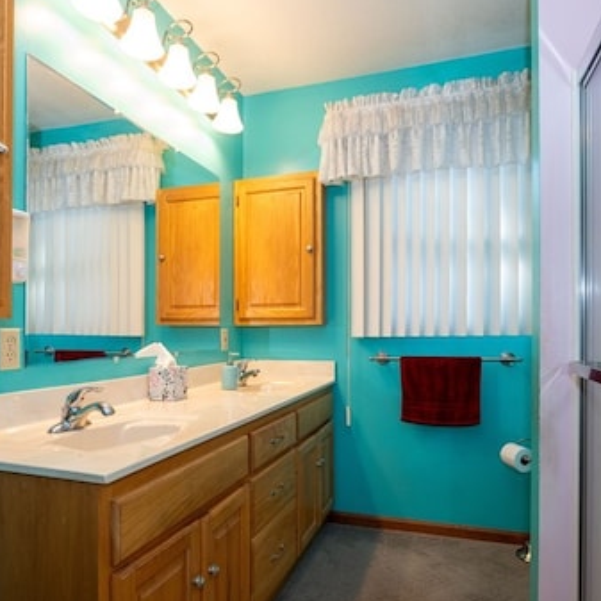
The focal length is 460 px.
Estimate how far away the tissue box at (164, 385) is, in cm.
186.2
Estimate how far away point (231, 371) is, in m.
2.289
